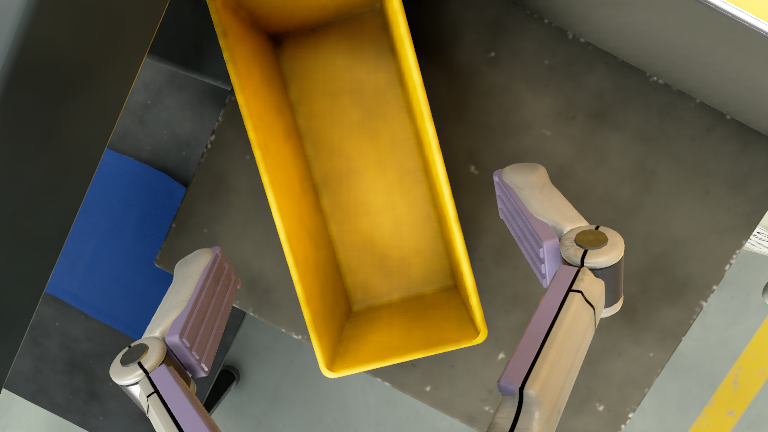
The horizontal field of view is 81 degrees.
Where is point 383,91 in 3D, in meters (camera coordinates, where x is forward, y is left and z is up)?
(0.178, 0.000, 0.049)

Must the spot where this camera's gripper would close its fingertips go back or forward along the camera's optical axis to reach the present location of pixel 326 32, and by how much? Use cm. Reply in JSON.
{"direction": "forward", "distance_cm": 4.7}

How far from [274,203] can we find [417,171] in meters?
0.067

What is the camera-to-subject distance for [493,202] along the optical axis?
0.602 ft

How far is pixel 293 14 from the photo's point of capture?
0.530ft

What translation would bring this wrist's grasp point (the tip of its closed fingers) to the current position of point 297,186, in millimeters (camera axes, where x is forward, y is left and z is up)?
(31, 24, 17)

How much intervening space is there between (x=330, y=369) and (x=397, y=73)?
0.112m

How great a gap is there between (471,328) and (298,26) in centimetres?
12.9

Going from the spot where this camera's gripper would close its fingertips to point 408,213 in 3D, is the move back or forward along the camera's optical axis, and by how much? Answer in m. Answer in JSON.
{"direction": "forward", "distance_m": 0.054}

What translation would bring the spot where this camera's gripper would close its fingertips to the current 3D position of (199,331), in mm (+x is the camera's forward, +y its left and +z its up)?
(-18, 39, -22)

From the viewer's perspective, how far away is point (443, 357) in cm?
19.3

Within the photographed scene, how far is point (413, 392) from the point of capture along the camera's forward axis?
0.644 feet

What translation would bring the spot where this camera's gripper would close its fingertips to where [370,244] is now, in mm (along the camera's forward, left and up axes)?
(57, -1, -6)

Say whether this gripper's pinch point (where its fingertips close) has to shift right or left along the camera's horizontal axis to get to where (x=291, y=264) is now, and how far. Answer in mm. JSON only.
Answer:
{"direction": "left", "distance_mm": 22}

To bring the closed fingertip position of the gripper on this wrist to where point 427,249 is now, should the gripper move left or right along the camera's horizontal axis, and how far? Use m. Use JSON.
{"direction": "right", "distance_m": 0.025}

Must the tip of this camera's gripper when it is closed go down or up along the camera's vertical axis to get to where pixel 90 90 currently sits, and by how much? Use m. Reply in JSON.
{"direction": "up", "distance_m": 0.029}

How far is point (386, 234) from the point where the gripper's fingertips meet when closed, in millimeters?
56

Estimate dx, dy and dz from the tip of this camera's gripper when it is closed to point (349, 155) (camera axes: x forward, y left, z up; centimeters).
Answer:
(5.2, 0.7, 3.1)

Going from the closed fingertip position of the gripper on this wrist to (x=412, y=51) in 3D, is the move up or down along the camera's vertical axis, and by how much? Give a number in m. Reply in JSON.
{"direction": "up", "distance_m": 0.053}

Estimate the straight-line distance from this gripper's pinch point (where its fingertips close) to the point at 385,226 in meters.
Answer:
0.056
